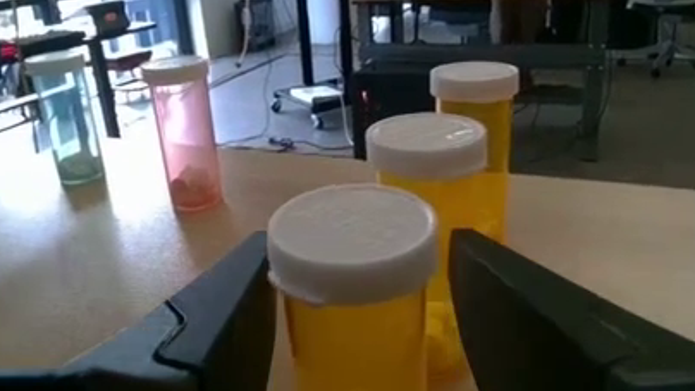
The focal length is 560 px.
Depth reading at point (196, 169)?
(A) 0.23 metres
(B) 0.12 metres
Answer:
A
What depth would a depth sensor at the camera report for point (627, 169)?
(A) 1.60 metres
(B) 2.59 metres
Answer:
B
I want the one farther from the camera, point (386, 283) or point (30, 12).
(A) point (386, 283)
(B) point (30, 12)
Answer:
B
Okay, point (375, 18) versus point (535, 57): which one's closer to the camera?
(A) point (535, 57)
(B) point (375, 18)
Answer:
A
